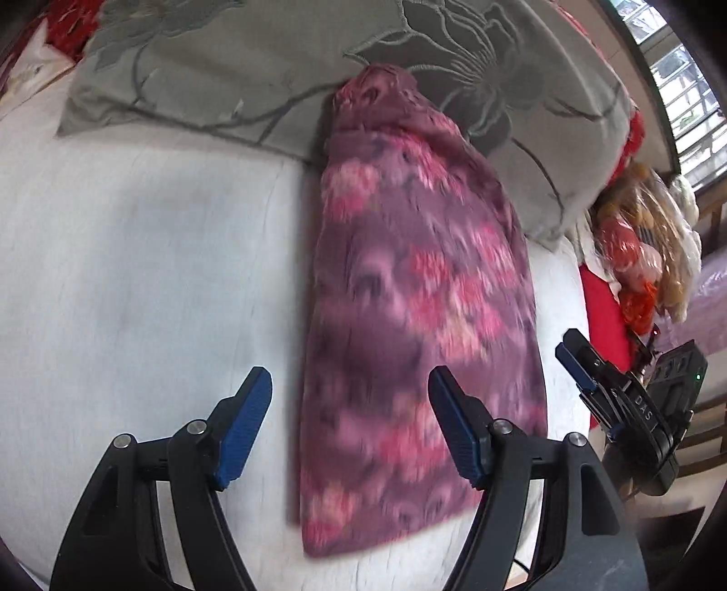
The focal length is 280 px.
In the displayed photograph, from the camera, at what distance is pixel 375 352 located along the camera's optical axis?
132 millimetres

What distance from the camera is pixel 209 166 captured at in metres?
0.167

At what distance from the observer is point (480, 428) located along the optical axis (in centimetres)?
7.3

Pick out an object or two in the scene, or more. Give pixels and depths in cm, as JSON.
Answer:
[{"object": "white quilted bed", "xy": [136, 273], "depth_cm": 13.3}]

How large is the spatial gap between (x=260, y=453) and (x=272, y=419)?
0.074 ft

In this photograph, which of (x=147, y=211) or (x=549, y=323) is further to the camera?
(x=549, y=323)

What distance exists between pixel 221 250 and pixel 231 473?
0.454ft

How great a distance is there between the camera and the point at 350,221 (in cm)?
15.0

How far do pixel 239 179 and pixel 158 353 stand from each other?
0.425 ft

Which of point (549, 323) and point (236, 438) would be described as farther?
point (549, 323)

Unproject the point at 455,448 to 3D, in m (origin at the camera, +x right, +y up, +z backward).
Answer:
(0.033, -0.050, -0.080)

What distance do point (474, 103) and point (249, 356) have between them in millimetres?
250

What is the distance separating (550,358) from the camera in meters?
0.297

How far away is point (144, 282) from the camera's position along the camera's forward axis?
13.4 centimetres

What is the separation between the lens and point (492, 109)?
0.570 feet

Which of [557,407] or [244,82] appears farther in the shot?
[557,407]

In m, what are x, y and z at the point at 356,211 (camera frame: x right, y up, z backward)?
(-0.001, 0.049, -0.150)

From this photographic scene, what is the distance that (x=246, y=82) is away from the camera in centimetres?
14.1
